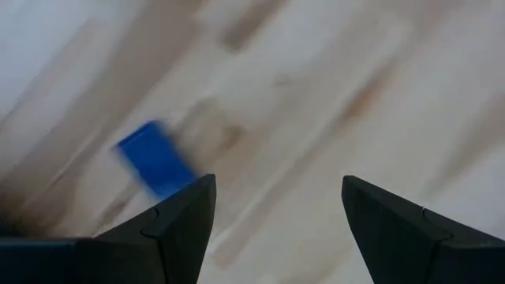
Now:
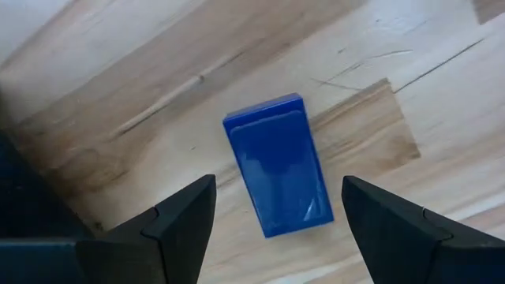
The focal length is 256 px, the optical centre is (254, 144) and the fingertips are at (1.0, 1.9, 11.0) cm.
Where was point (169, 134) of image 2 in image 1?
[87, 171]
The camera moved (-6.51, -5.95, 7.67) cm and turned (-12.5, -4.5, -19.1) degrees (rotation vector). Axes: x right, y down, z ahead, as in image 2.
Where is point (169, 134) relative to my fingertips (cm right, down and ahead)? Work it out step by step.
Same point in image 1: (87, 171)
Lens distortion: small
With the camera's turn undone = (87, 171) rotated by (12.5, 4.5, 19.1) degrees = (120, 64)
Disparity in y = 64 - 134 = -70 px
Pixels from centre = 64 - 144 = -80 px
Depth = (focal length * move down - pixels from centre * move ahead) / disparity = (256 * (-5.95) - (-80) * 7.67) / (-70) = (-1523.2 - (-613.6)) / (-70) = -909.6 / (-70) = 13.0 cm
Right of the camera = (x - centre x) * depth / focal length = (169 - 254) * 13.0 / 256 = -4.3 cm
Down from the camera = (y - centre y) * depth / focal length = (134 - 144) * 13.0 / 256 = -0.5 cm
Offset = (right, down, depth) - fingertips = (-4.3, -0.5, 13.0) - (1.0, 1.9, 11.0) = (-5.3, -2.4, 2.0) cm
Is that point where the fingertips would close? no
